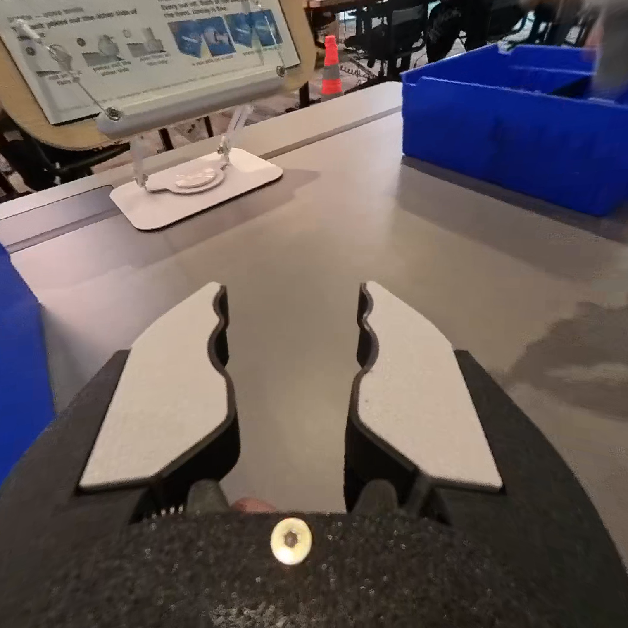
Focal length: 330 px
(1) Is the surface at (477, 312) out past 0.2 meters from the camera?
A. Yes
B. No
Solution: A
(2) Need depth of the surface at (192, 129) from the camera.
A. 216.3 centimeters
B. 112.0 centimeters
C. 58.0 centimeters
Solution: A
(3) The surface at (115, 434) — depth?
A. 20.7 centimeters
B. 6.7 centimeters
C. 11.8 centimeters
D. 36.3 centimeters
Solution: B
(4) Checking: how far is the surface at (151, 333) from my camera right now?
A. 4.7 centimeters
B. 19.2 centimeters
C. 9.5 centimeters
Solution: C
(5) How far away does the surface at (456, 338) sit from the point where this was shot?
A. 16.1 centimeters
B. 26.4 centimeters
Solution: B
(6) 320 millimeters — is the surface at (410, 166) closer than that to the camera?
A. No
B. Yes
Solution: A
